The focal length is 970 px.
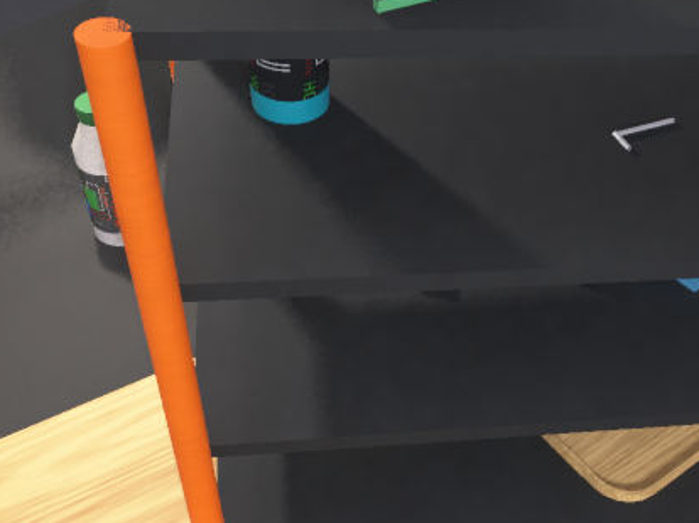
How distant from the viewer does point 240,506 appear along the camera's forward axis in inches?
26.90

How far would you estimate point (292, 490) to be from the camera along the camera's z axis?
2.273ft

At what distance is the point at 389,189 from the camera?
517mm

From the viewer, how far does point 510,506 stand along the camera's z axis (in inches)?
26.81

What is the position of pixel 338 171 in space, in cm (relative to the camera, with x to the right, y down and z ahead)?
(-0.5, -4.8, 52.7)

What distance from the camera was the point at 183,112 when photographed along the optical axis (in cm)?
56.2

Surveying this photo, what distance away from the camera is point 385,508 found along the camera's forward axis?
2.235 ft

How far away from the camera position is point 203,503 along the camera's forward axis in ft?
1.92

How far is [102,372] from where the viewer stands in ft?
2.58

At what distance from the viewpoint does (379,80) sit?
1.927ft
